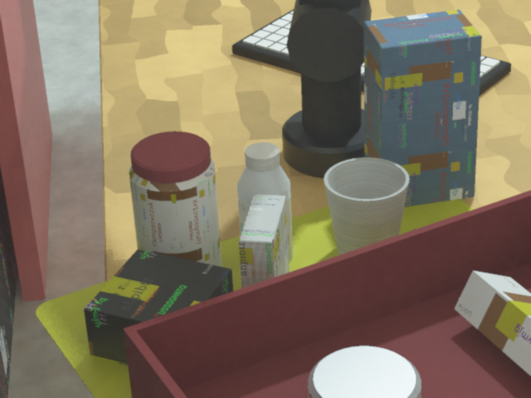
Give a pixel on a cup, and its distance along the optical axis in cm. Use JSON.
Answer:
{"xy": [365, 214], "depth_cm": 115.4}

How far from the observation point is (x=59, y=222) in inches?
111.15

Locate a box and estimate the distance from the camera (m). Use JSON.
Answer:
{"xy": [264, 240], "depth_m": 1.081}

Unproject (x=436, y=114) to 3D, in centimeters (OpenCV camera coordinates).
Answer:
(15.7, -7.9, 123.1)

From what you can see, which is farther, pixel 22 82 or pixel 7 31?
pixel 22 82

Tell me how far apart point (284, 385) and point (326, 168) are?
0.324 metres

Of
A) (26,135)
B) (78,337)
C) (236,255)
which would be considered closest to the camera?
(78,337)

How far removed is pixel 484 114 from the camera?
143.2 cm

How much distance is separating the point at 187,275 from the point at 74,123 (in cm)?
214.8

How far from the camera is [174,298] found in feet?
3.545

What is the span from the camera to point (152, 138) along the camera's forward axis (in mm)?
1152

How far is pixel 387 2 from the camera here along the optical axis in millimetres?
1700

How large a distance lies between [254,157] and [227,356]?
184 millimetres

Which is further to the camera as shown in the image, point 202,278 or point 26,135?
point 26,135

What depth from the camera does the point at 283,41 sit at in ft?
5.165

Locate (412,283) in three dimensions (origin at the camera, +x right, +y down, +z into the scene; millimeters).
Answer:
(124, 71, 1124)

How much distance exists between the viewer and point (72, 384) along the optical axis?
2.361 meters

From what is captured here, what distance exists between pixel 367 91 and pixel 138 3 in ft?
1.839

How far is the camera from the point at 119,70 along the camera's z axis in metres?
1.563
